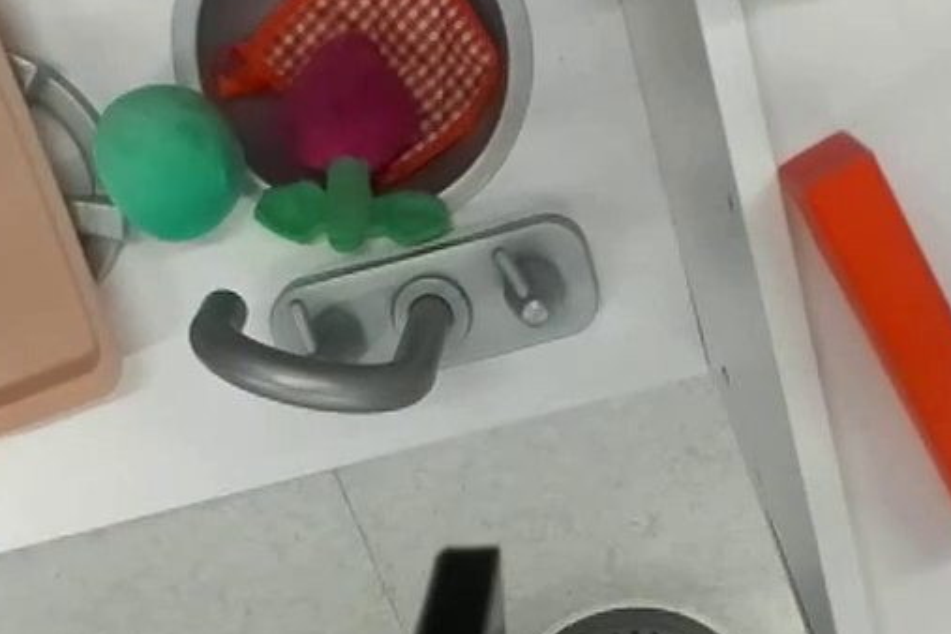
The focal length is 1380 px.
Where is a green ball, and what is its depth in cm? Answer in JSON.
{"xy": [166, 147], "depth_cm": 58.4}
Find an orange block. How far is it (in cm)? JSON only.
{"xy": [841, 203], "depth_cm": 25.4}
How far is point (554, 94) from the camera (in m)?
0.639
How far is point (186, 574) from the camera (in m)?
1.195
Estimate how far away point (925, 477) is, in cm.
30.1
